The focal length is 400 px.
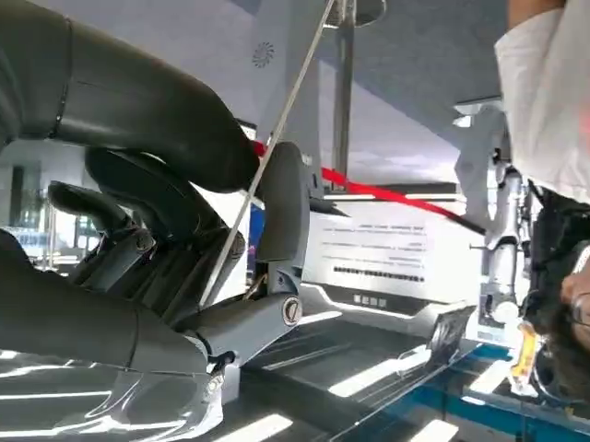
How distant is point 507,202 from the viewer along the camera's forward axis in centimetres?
162.8

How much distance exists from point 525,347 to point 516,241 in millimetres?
438

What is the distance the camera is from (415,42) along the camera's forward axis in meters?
2.255

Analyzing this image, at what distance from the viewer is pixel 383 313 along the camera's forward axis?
25.547 ft

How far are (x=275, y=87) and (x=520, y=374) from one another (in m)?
1.483

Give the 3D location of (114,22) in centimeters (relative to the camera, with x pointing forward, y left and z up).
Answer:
(210.2, 98.7, 109.0)

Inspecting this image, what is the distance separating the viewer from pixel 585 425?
3.529 meters

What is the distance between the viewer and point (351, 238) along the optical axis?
8.307 metres

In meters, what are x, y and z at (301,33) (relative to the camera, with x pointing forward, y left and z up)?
(1.318, -0.020, 0.618)

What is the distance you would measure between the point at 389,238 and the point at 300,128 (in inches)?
266.85

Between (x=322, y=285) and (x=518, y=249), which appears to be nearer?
(x=518, y=249)

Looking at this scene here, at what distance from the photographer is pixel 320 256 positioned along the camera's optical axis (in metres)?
8.743

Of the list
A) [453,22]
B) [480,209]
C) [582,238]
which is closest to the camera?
[582,238]

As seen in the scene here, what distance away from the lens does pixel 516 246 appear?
1627 mm

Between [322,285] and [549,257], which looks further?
[322,285]

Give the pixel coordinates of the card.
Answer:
(289, 105)

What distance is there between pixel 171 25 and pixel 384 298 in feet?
21.850

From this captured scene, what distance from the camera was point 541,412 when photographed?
12.171 ft
